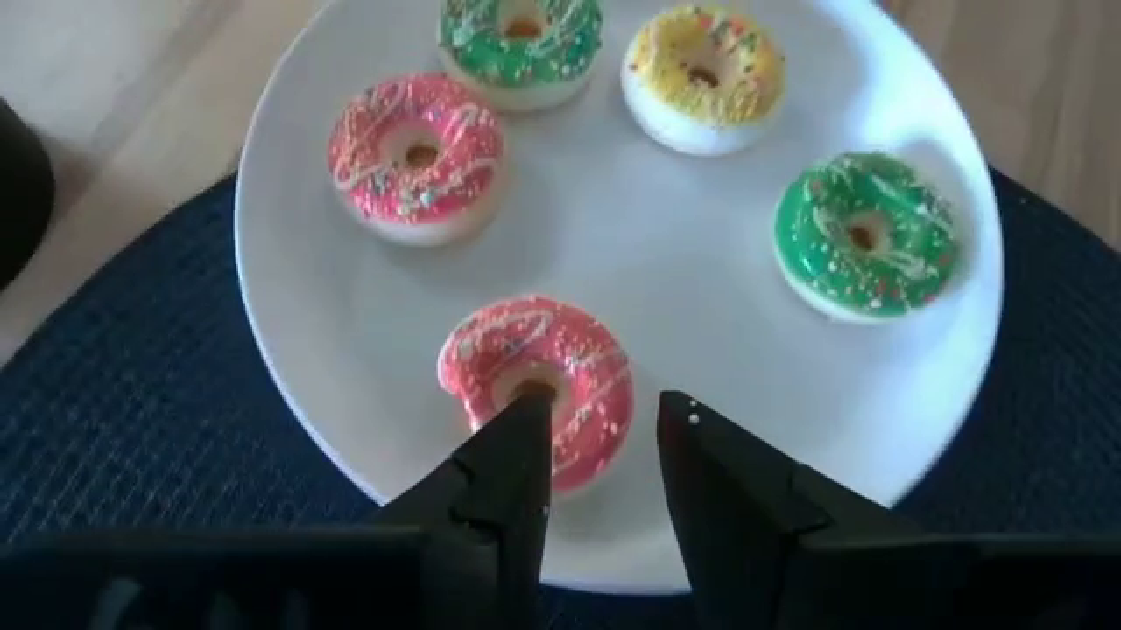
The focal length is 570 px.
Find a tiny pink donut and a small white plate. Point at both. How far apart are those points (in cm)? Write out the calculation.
Tiny pink donut: pixel (561, 357), depth ≈ 13.1 cm
Small white plate: pixel (316, 333), depth ≈ 13.6 cm
Gap in the image plane ≈ 5.9 cm
Depth gap = 13.6 − 13.1 = 0.5 cm
Straight-line distance = √(gap in the image plane² + depth gap²) = √(5.9² + 0.5²) = 5.9 cm
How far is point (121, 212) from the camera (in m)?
0.162
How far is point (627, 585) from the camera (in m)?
0.115
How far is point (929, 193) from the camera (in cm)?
15.0
